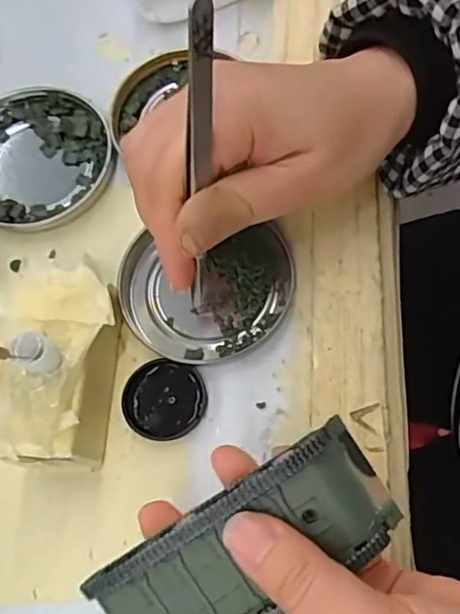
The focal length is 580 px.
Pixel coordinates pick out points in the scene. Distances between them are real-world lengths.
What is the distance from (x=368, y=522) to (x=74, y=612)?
13.5 cm

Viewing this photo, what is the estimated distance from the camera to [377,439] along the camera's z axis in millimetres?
240

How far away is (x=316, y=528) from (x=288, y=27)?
0.266 metres

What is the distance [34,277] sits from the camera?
261 mm

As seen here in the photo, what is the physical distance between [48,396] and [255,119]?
0.132 meters

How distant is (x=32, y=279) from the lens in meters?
0.261

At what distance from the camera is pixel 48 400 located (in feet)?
0.777

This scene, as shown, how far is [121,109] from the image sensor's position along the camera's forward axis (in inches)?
12.65

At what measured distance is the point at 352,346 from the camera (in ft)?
0.845

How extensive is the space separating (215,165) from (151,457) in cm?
12.6

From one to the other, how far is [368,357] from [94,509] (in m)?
0.136

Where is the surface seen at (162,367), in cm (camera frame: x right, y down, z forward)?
(-2.8, 2.9, 26.8)

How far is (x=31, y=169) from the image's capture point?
12.72 inches

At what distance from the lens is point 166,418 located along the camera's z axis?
259 mm

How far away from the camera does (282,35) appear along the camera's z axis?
12.85 inches

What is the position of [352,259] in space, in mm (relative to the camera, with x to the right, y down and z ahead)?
(60, -22, 273)

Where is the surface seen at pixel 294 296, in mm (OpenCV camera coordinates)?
(32, -4, 272)

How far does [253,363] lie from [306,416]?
0.035 m
